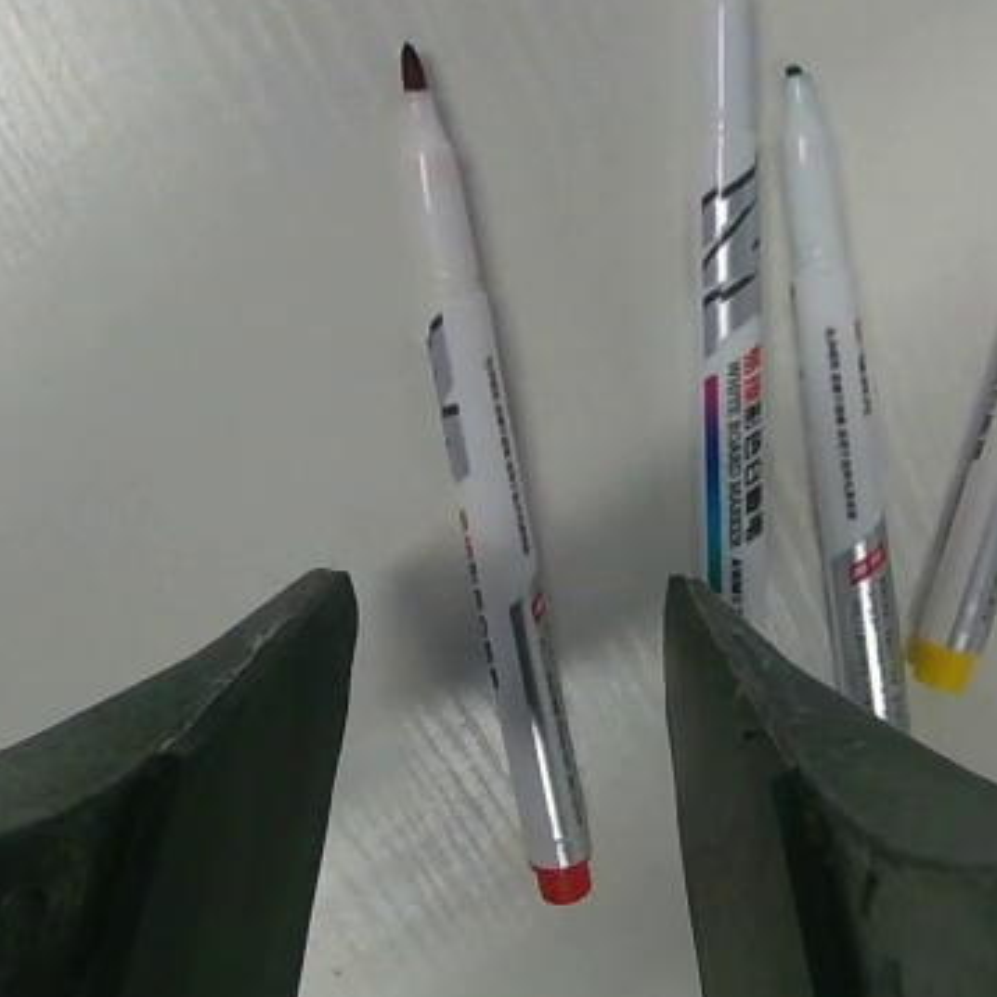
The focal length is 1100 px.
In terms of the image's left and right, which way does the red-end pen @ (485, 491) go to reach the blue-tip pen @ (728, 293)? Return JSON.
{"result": "right"}
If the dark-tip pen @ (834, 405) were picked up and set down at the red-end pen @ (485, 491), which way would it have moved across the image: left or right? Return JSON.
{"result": "left"}
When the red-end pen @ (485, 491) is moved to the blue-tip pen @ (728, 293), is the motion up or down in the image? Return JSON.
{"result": "up"}
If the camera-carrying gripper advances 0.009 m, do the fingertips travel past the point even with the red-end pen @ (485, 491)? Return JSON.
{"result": false}
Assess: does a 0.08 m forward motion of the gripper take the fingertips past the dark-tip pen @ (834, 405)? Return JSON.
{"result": true}
